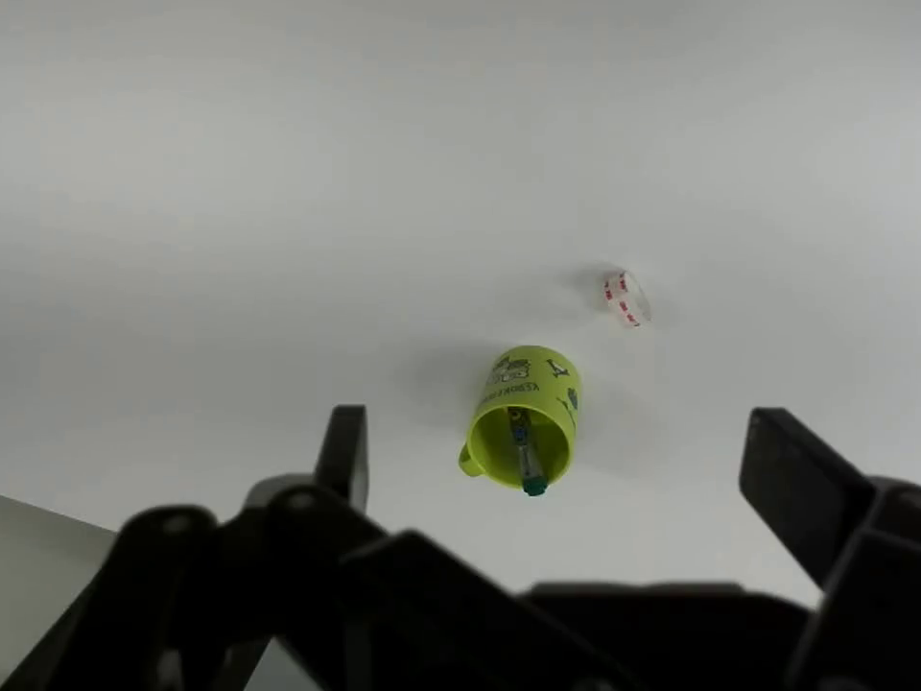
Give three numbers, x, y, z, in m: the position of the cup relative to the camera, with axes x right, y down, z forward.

(0.083, 0.032, 0.559)

